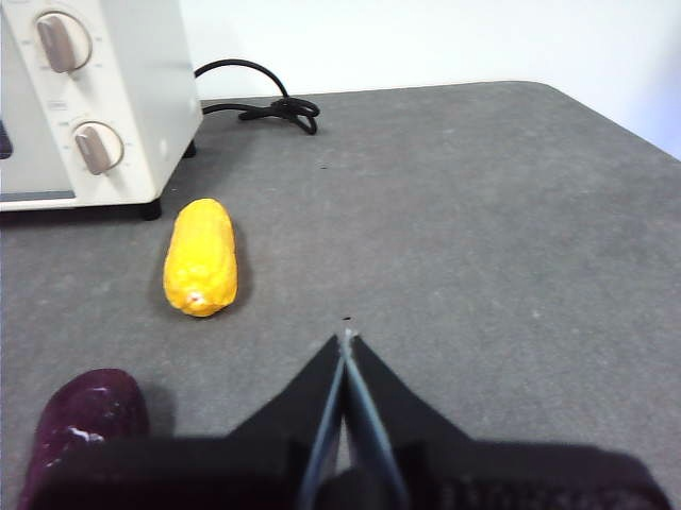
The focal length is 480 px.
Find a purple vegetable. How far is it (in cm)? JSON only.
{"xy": [100, 406], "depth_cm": 20.9}
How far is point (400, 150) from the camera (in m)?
0.55
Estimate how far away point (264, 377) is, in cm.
27.4
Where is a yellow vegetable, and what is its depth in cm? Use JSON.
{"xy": [199, 271], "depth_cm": 29.8}
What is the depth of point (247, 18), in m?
0.69
